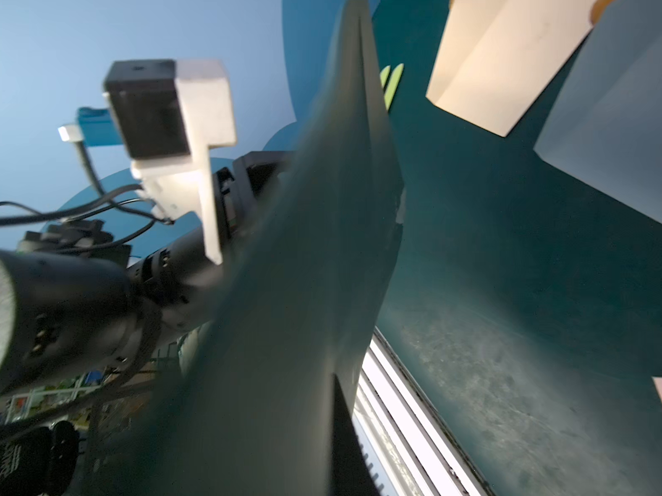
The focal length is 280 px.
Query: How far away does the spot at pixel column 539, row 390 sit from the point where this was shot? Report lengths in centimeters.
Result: 28.5 centimeters from the camera.
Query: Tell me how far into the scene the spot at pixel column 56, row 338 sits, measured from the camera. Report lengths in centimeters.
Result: Approximately 11.0 centimeters.
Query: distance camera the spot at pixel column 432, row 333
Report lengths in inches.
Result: 14.2 inches from the camera.
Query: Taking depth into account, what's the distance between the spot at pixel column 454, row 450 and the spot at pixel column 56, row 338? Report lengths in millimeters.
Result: About 365 millimeters apart.
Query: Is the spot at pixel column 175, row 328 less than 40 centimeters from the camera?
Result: yes
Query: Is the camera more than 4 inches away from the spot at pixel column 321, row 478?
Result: no
